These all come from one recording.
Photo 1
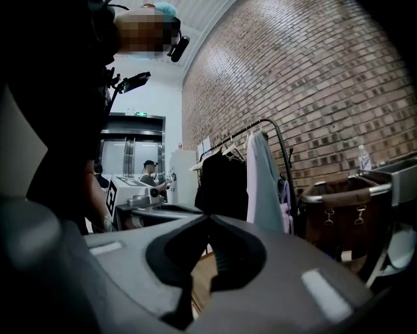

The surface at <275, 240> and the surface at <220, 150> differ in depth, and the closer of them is the surface at <275, 240>.
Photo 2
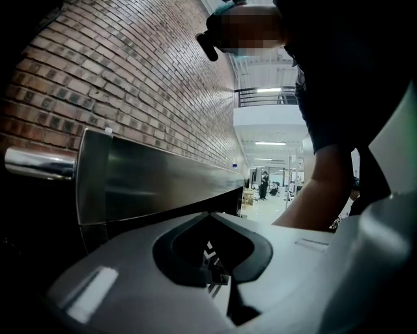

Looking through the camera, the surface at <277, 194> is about 4262 mm away.
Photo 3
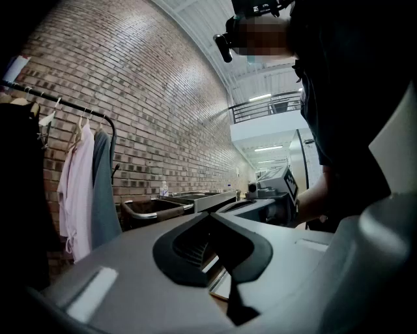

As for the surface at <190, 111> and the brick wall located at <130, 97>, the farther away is the surface at <190, 111>.
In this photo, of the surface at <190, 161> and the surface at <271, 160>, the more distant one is the surface at <271, 160>.
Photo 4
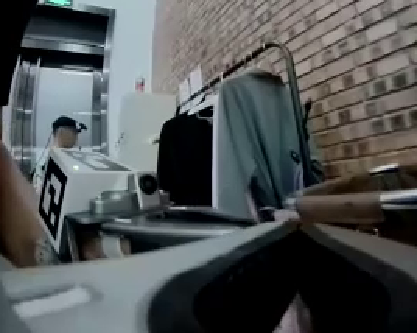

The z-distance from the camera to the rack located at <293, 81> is 622 mm.
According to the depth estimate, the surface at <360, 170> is 673 mm from the camera.
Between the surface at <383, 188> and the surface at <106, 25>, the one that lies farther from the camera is the surface at <106, 25>.
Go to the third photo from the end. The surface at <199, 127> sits 1071 mm from the camera.
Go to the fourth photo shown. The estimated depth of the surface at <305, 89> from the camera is 836 mm.
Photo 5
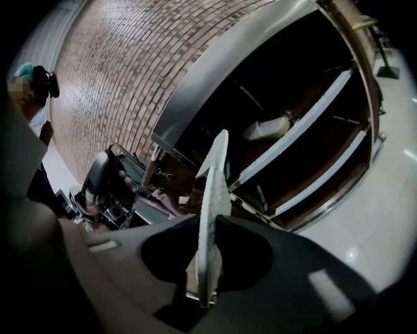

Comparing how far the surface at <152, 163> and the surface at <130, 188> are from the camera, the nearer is the surface at <130, 188>.
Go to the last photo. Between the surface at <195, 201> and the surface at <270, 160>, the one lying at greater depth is the surface at <195, 201>.
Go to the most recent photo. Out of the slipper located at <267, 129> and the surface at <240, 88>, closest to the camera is the slipper located at <267, 129>.
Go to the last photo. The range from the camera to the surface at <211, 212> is 98 mm.
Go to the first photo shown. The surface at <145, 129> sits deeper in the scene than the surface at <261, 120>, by 1869 mm.
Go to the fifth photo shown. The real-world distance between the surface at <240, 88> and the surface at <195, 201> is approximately 668 mm.
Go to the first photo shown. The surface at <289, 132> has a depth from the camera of 603 mm.
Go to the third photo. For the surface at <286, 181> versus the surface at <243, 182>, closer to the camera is the surface at <286, 181>.
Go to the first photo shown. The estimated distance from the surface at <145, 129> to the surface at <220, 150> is 2714 mm.
